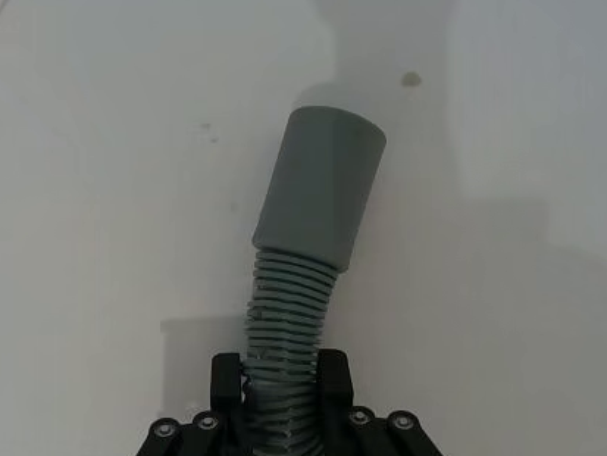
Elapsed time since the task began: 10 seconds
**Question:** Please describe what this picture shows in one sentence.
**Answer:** A black robotic gripper is positioned around a grey ribbed hose with a smooth cylindrical end, in front of a pale, slightly marked surface.

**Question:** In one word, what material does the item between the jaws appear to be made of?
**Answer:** Plastic

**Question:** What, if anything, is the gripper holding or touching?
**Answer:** The gripper appears to be holding a grey corrugated hose.

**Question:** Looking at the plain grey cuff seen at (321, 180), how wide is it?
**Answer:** Roughly 25 millimeters.

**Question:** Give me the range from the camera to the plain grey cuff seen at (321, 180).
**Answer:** That's 144 millimeters.

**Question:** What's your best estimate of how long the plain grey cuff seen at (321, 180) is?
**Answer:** Approximately 38 millimeters.

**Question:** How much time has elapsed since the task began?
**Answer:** 10 seconds

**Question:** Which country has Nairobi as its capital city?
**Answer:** Nairobi is the capital city of Kenya.

